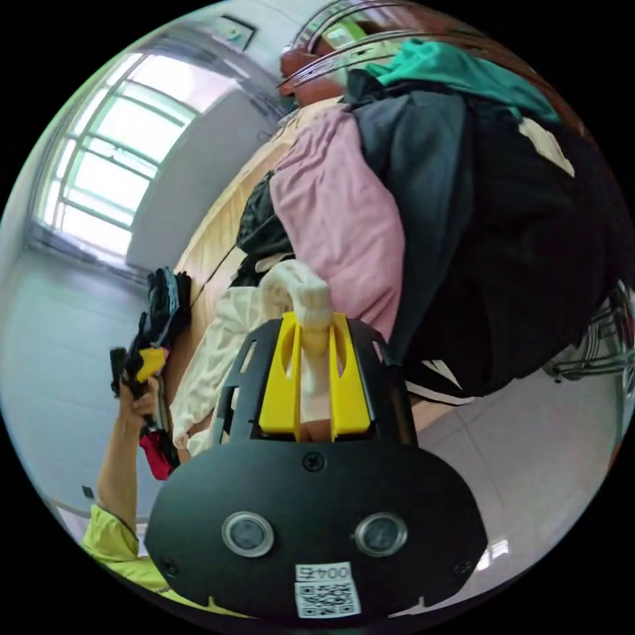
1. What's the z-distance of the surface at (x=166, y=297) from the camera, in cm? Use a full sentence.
The surface at (x=166, y=297) is at a depth of 89.5 cm.
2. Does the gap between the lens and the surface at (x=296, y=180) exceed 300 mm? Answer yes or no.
yes
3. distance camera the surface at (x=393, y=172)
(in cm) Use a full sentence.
Looking through the camera, the surface at (x=393, y=172) is about 21.8 cm away.
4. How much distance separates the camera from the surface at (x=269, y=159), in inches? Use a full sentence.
The estimated depth of the surface at (x=269, y=159) from the camera is 37.2 in.
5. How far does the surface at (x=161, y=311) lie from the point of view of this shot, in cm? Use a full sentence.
The surface at (x=161, y=311) appears at a camera distance of 82.5 cm.
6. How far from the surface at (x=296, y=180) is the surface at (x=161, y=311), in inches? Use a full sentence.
The 3D distance between the surface at (x=161, y=311) and the surface at (x=296, y=180) comes to 38.7 in.
